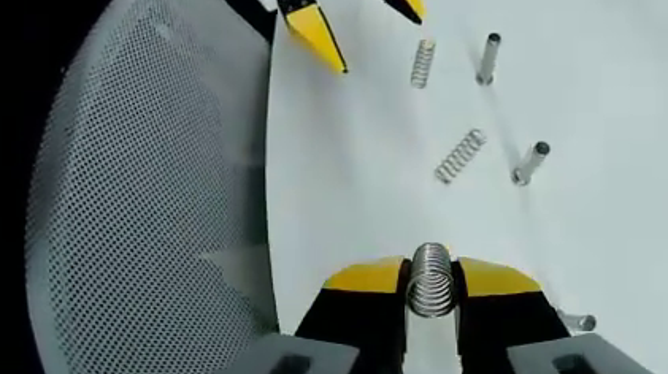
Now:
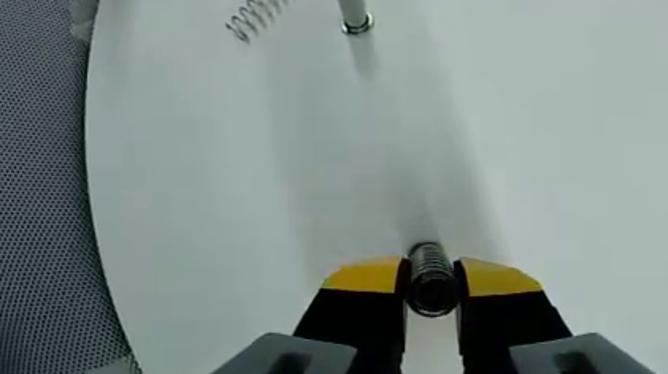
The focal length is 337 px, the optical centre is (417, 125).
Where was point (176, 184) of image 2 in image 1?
hidden
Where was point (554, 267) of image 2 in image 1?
[619, 323]
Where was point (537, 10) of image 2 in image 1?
[610, 177]
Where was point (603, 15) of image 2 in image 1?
[646, 175]
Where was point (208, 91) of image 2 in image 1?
[416, 223]
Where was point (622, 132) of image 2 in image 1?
[655, 247]
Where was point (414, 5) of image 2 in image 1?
[545, 177]
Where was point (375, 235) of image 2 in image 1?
hidden
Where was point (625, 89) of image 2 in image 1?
[657, 221]
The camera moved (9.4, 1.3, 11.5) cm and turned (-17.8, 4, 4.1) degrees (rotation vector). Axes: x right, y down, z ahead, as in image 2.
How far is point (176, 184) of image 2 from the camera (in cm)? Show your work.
In image 1: hidden, so can't triangulate
Estimated depth ≈ 13.9 cm
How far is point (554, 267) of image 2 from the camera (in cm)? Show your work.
In image 1: (619, 323)
Lens distortion: too large to triangulate
Estimated depth ≈ 13.8 cm
